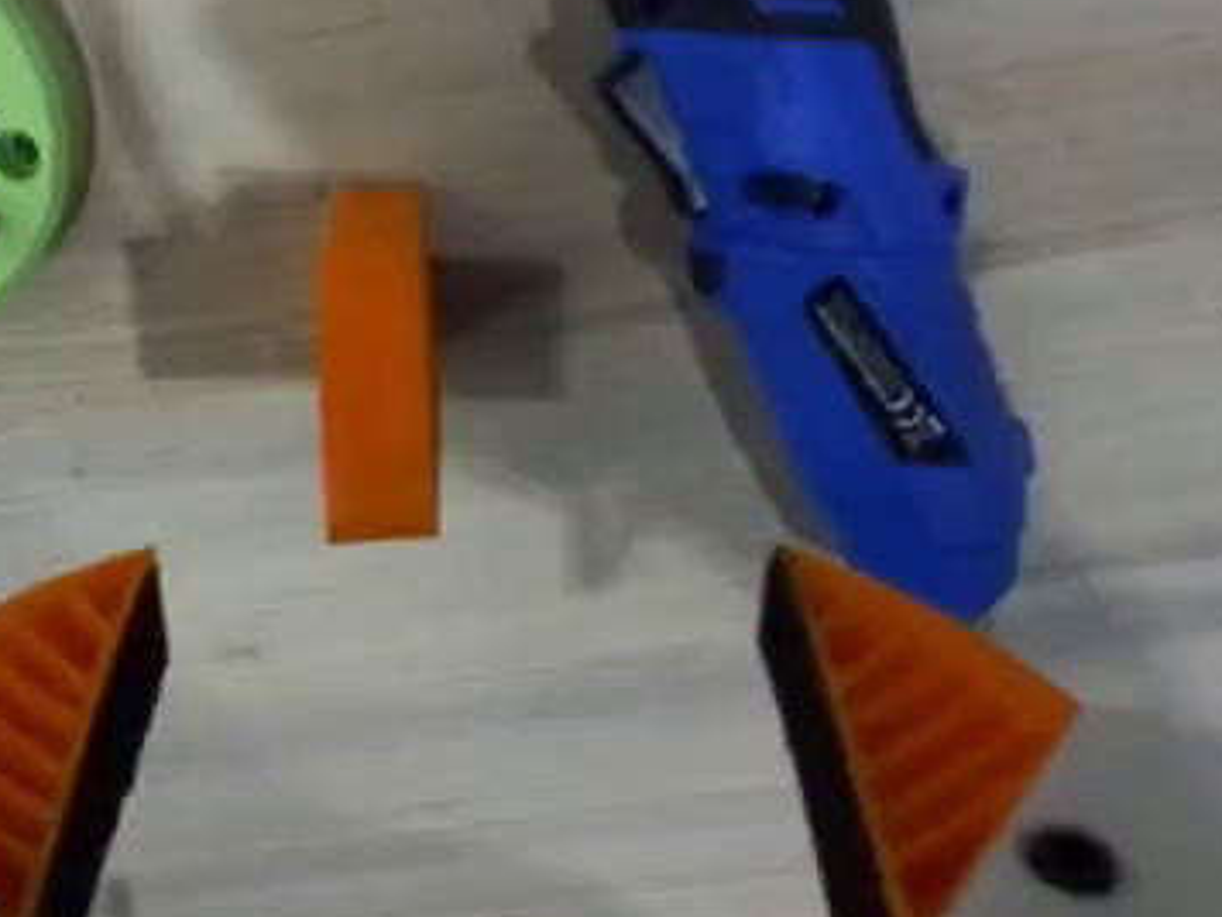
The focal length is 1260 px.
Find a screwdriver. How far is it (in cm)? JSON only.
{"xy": [828, 262], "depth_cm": 24.2}
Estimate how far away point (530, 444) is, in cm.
30.6
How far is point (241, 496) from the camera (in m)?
0.313
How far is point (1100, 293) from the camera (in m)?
0.287
